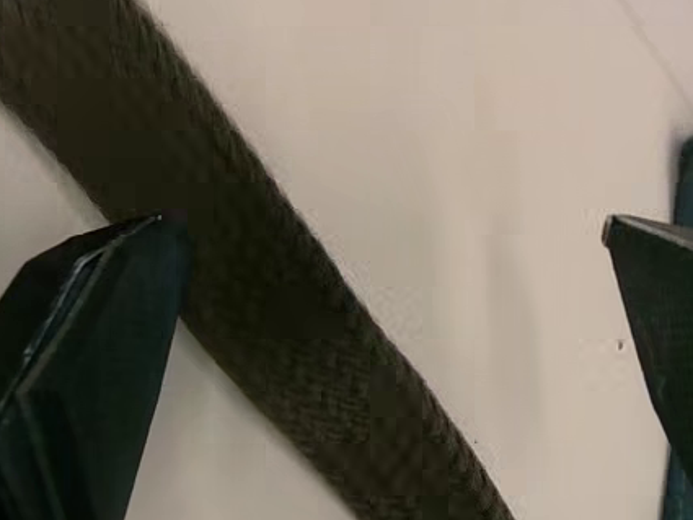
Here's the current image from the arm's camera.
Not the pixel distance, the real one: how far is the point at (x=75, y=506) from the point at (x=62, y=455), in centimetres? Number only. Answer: 0.7
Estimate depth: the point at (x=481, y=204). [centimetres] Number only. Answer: 17.7
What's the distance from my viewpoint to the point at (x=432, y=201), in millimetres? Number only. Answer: 169
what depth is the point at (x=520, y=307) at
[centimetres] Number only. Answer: 17.4
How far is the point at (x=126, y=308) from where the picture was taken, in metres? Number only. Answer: 0.077
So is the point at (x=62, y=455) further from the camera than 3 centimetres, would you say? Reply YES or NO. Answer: YES
